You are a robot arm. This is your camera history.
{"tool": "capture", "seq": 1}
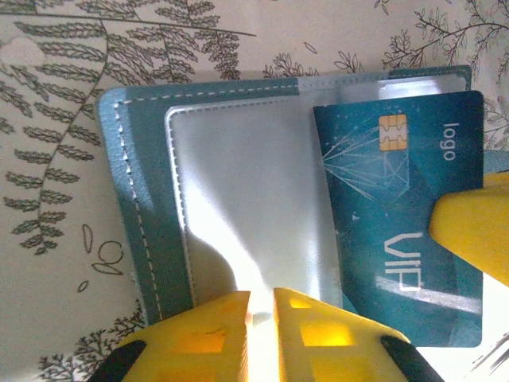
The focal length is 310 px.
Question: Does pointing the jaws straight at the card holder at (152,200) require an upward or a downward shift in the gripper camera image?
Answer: up

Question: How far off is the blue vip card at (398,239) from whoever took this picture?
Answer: 103 mm

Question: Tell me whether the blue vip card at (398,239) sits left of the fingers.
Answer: no

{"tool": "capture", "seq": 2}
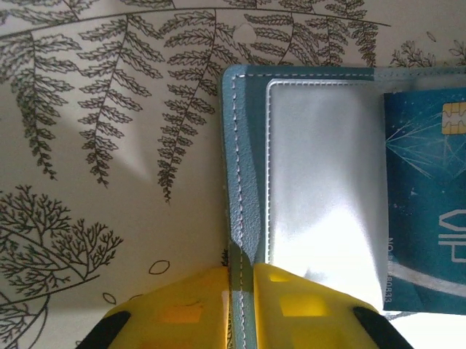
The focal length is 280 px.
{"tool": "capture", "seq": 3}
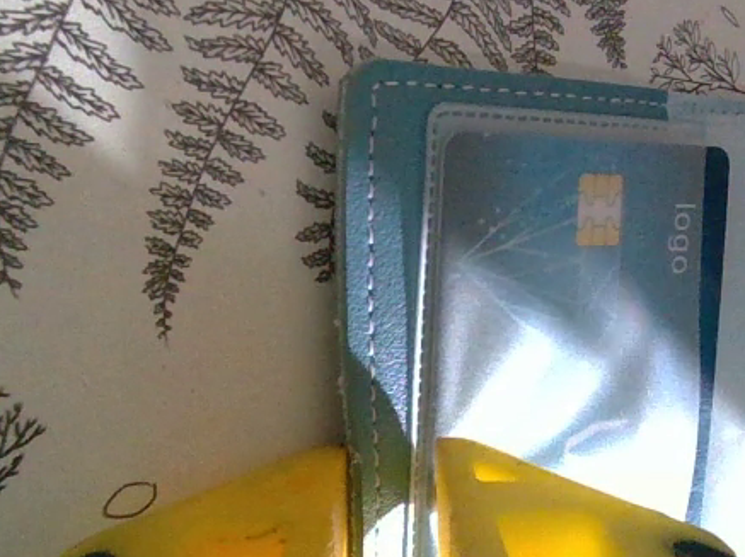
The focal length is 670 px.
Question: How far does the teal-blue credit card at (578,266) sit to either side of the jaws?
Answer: right: 28 mm

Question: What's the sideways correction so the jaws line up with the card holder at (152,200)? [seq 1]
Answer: left: 28 mm

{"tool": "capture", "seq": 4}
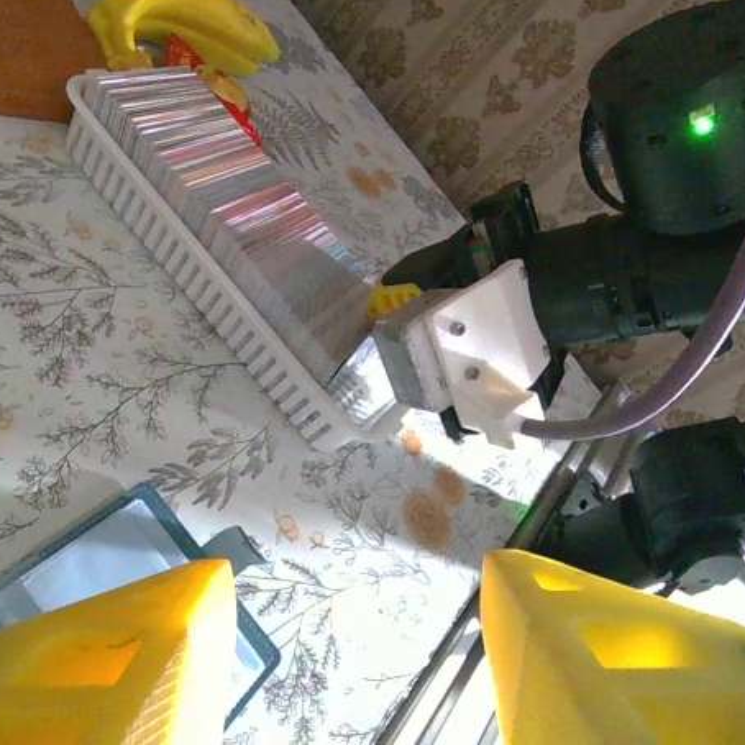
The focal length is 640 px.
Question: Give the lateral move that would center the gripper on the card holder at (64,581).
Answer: left: 111 mm

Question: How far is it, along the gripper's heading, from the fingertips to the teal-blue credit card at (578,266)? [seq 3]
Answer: 19 mm

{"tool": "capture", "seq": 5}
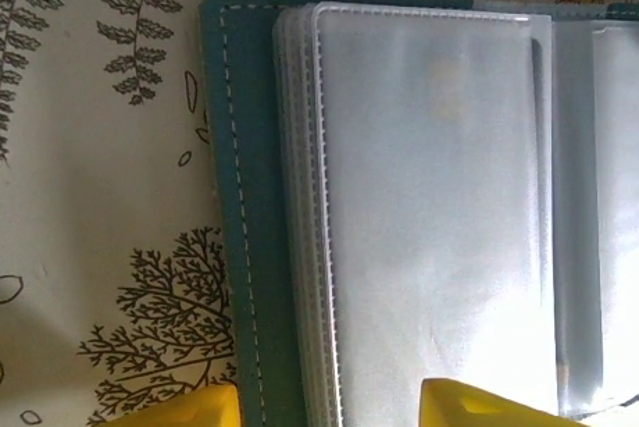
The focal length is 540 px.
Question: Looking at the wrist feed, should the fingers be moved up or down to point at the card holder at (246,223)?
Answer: up

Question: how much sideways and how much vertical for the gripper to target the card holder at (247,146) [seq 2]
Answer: right: 2 mm, up: 41 mm

